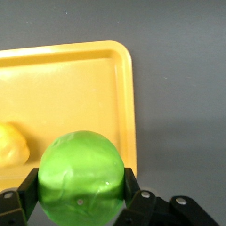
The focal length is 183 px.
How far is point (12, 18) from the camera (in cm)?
31.4
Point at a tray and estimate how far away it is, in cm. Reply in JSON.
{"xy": [56, 94], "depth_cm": 32.9}
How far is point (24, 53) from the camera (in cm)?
29.3
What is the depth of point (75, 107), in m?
0.332
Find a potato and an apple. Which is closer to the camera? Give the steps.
Potato: pixel (4, 144), depth ~ 28.5 cm
Apple: pixel (80, 176), depth ~ 12.0 cm
Comparison: 12.0 < 28.5
Answer: apple
